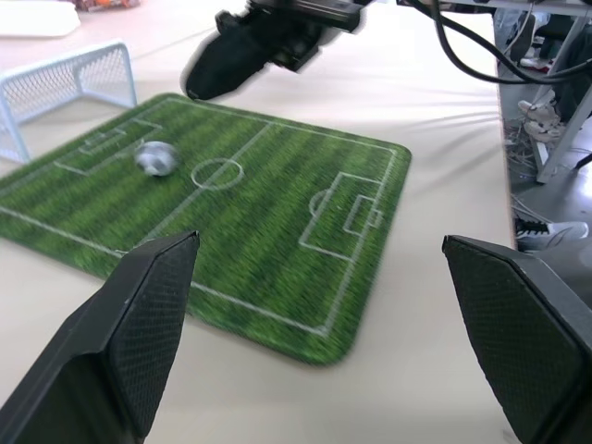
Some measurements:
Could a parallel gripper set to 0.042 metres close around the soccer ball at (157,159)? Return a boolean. true
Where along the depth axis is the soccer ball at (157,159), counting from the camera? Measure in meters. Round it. Roughly 0.23 metres.
